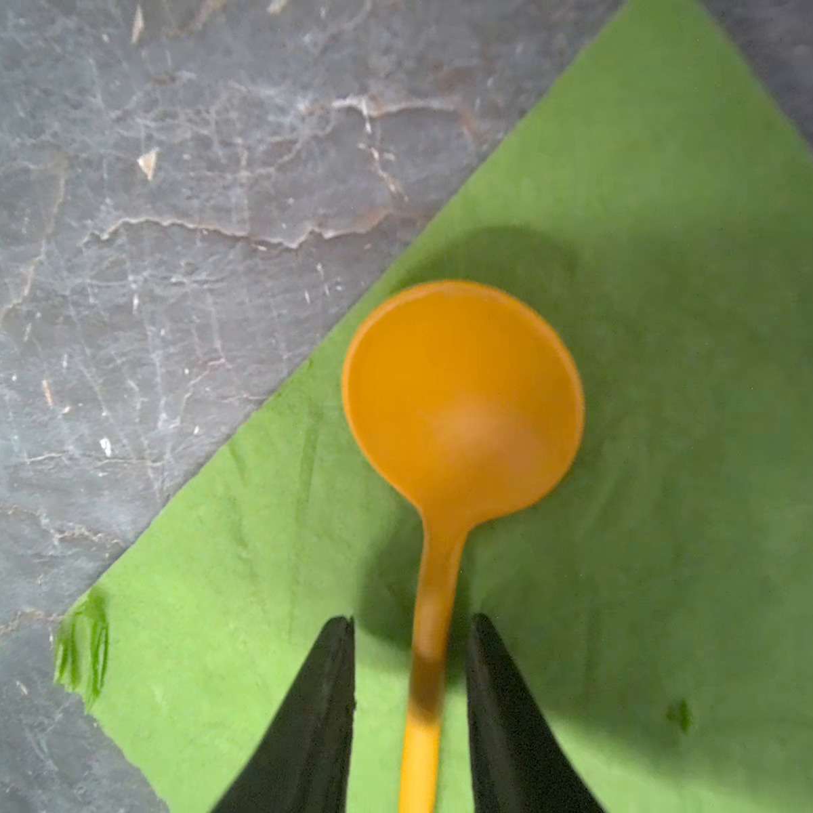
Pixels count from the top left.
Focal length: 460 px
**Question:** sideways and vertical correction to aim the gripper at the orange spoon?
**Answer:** Right: 0.4 in, then up: 2.1 in

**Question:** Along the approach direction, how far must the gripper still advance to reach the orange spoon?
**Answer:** 0.3 in

